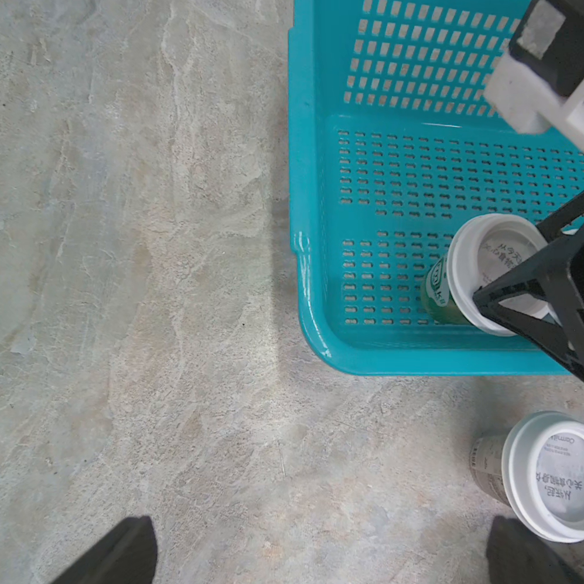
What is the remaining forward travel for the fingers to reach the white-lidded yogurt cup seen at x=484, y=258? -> Something like 17.7 cm.
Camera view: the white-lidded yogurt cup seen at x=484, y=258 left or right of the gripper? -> Pretty sure it's right.
